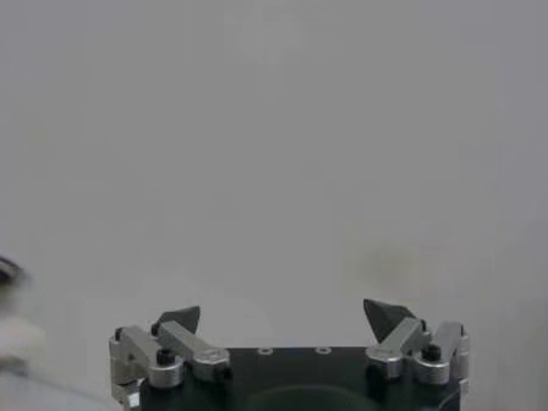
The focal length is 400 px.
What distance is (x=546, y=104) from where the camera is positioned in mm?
677

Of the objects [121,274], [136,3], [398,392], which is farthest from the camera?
[136,3]

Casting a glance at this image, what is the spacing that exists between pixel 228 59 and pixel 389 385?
0.663m

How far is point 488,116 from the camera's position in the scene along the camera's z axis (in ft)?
2.217

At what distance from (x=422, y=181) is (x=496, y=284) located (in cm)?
20.1

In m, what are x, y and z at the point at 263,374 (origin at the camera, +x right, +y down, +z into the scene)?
(-0.004, 0.066, 0.155)

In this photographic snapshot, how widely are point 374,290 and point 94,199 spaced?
0.493 m

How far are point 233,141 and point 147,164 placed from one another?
6.08 inches

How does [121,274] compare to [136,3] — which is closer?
[121,274]

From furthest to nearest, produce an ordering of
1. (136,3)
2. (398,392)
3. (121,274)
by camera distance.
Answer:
1. (136,3)
2. (121,274)
3. (398,392)

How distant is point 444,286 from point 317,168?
0.279 metres

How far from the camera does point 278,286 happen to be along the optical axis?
0.645 metres

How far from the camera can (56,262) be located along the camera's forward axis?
669 mm

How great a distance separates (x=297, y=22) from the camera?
71.8 cm

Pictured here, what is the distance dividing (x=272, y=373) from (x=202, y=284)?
0.509 m

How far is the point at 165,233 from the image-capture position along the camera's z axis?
0.667 meters

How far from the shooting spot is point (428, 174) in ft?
2.185

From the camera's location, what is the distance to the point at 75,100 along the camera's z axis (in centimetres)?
71.7

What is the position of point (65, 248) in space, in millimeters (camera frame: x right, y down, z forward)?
(-355, 74, 673)

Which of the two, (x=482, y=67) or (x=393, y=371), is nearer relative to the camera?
(x=393, y=371)

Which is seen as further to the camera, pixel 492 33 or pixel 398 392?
pixel 492 33

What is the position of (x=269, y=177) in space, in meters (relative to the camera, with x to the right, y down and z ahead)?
(-0.008, -0.045, 0.669)

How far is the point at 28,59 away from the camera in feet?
2.400
